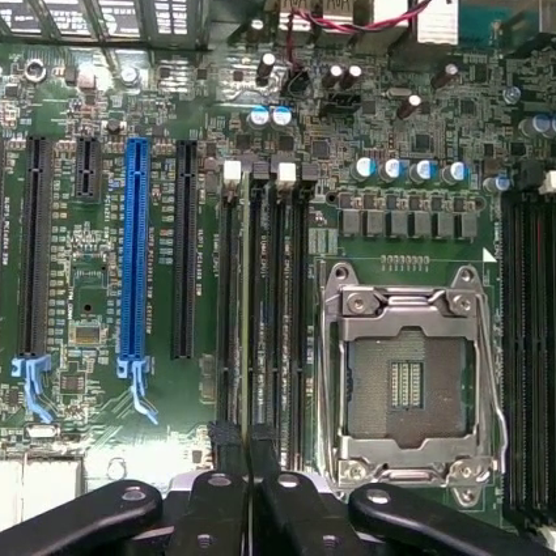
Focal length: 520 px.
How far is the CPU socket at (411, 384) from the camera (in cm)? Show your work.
Real size ≈ 7.8 cm
Edges: (316, 382), (495, 387)
Apparent size = √((495 − 316)² + (387 − 382)²) = 179 px
Depth = focal length × real size ÷ apparent size = 520 × 7.8 ÷ 179 = 22.7 cm
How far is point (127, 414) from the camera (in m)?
0.21
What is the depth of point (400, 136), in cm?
22.8
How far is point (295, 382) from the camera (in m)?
0.22
